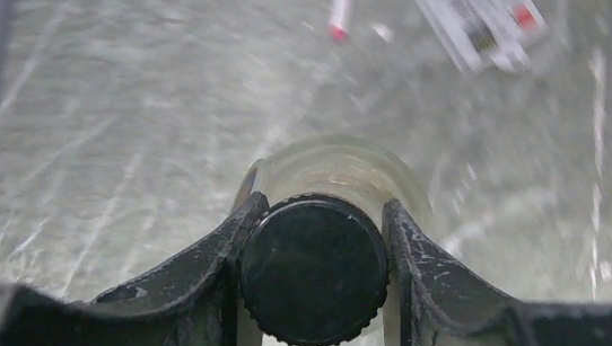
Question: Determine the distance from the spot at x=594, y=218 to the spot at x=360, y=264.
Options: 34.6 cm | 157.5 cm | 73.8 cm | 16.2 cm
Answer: 34.6 cm

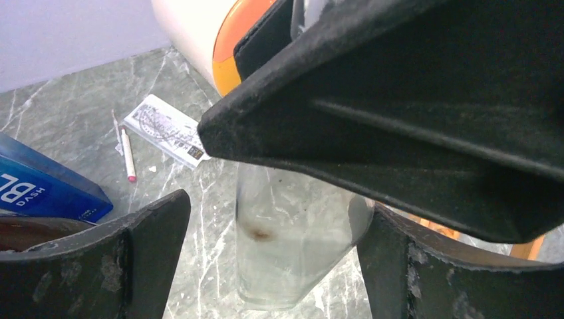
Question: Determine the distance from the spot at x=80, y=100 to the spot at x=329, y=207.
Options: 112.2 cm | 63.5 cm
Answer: 63.5 cm

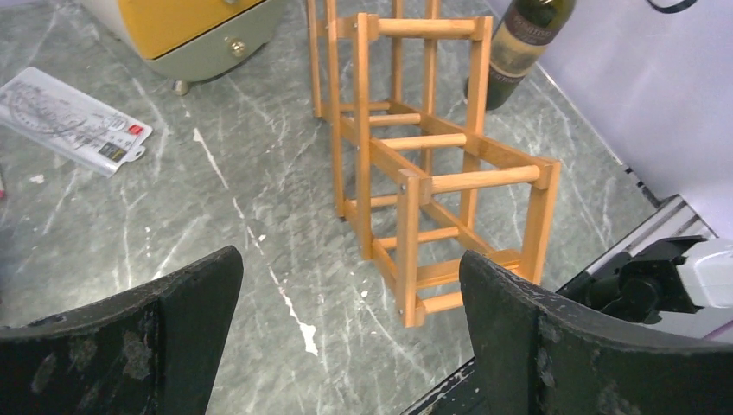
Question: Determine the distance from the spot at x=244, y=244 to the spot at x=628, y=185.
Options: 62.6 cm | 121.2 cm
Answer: 62.6 cm

